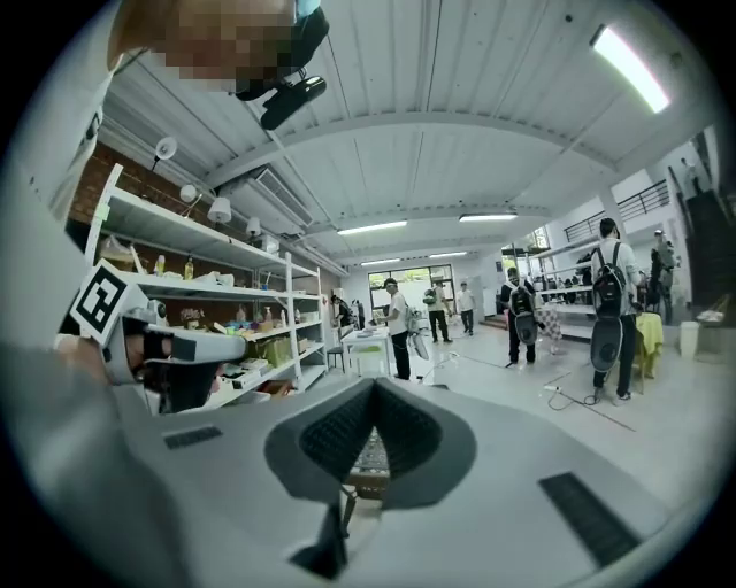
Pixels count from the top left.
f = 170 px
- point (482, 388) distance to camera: 1.76 m.
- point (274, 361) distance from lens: 1.63 m.
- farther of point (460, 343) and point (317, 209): Point (460, 343).
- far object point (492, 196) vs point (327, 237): Point (327, 237).
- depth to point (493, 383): 1.81 m.
